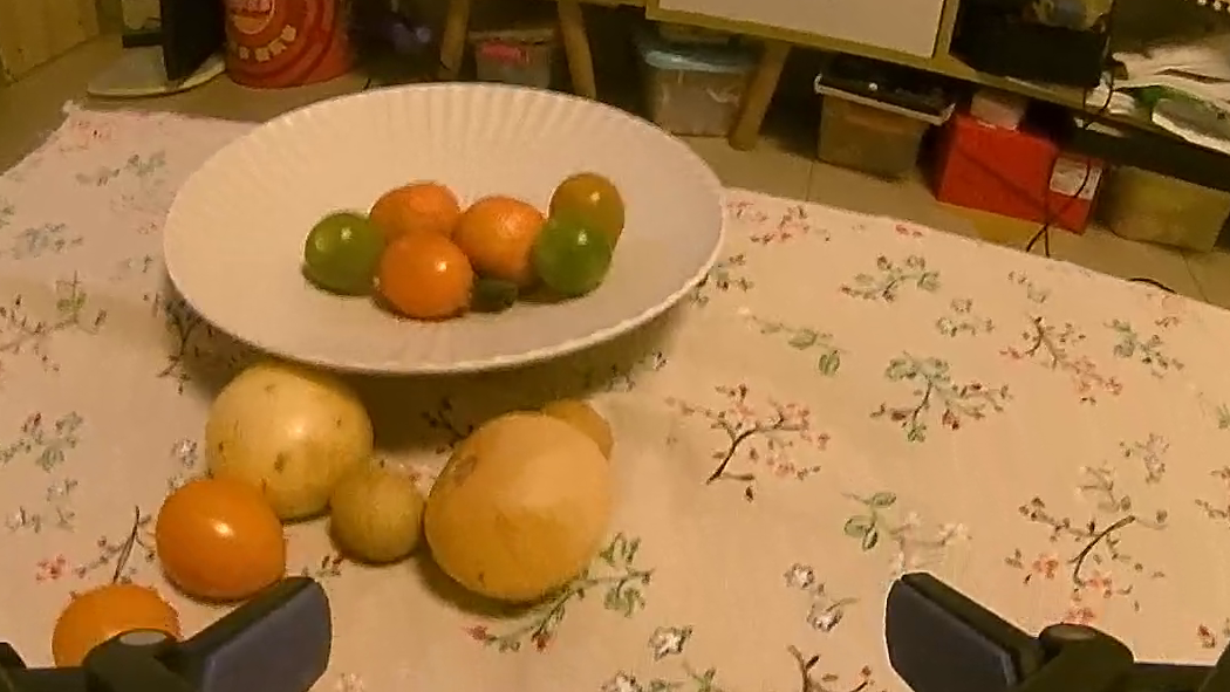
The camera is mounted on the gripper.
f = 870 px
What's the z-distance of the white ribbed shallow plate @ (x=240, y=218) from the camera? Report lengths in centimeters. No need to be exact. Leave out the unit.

32

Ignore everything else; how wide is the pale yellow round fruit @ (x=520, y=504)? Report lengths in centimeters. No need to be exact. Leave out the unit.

5

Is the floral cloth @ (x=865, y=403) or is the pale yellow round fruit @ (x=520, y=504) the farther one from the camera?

floral cloth

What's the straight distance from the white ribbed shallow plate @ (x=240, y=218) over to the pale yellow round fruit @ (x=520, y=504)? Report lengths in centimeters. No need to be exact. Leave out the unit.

19

